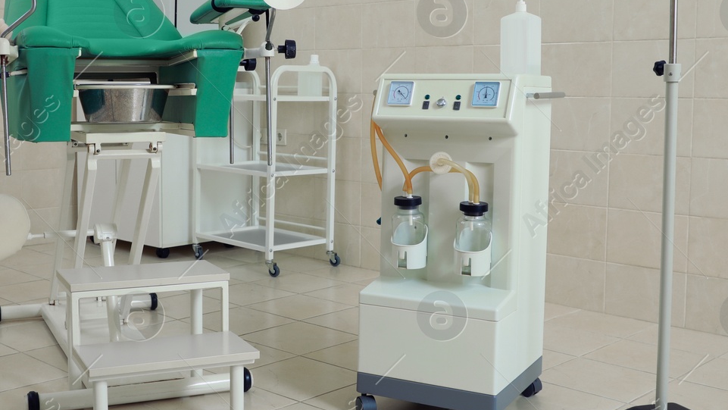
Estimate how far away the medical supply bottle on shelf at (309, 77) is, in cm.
426.6
